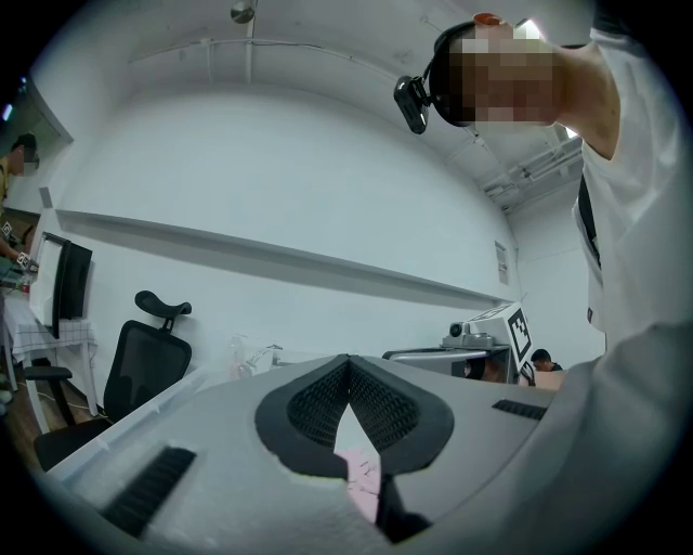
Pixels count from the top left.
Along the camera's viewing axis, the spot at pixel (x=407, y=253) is 106.4 cm out.
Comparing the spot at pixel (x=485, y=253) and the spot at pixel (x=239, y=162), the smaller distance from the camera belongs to the spot at pixel (x=239, y=162).
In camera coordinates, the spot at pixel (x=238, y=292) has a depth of 81.0 cm.
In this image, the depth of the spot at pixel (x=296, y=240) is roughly 81.7 cm.
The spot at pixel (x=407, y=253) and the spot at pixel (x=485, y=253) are 123.4 cm apart.
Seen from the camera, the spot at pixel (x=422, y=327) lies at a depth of 119.5 cm.
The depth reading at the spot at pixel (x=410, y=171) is 126.4 cm.
